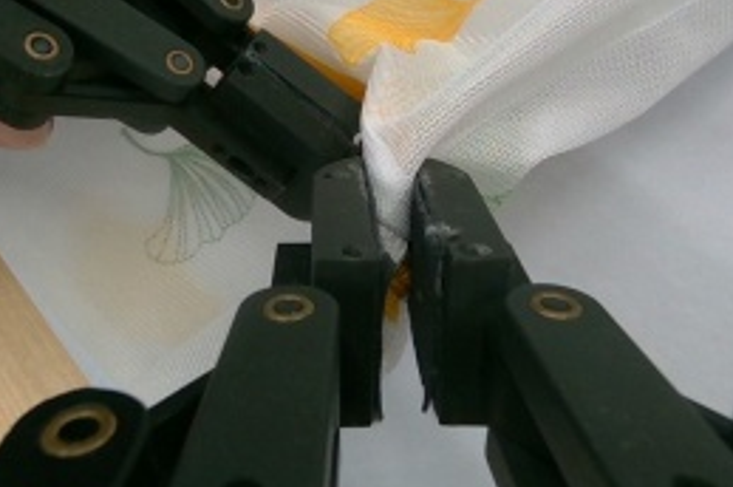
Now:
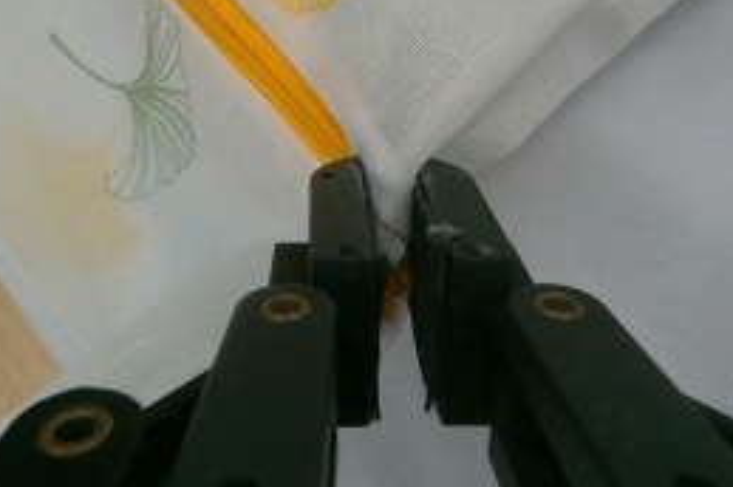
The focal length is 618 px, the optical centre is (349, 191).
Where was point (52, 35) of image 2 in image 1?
hidden
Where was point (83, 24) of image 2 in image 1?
hidden
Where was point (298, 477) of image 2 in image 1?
on the gripper
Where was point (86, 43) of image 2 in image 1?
hidden
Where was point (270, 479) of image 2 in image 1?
on the gripper
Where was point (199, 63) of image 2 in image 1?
hidden
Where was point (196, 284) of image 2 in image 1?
hidden
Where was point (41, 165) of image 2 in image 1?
[97, 224]
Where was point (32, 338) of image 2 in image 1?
hidden
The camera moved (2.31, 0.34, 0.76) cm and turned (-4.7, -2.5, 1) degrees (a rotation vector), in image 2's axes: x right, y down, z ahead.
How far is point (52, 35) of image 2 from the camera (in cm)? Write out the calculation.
In image 1: hidden, so can't triangulate
Estimated depth ≈ 18.9 cm
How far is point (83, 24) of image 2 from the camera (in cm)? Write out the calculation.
In image 1: hidden, so can't triangulate
Estimated depth ≈ 18.7 cm
